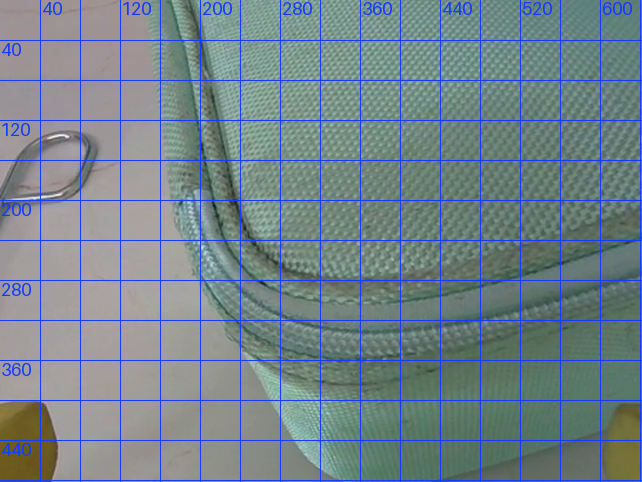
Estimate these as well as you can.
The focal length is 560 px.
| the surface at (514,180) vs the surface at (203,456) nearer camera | the surface at (514,180) |
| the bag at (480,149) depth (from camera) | 10.4 centimeters |
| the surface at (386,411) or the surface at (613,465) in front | the surface at (613,465) |
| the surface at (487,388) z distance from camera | 10.8 centimeters |
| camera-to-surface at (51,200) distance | 25.3 centimeters |
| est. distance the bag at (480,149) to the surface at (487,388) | 4.6 centimeters |
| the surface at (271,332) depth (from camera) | 10.1 centimeters |
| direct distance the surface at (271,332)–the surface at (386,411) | 3.3 centimeters |
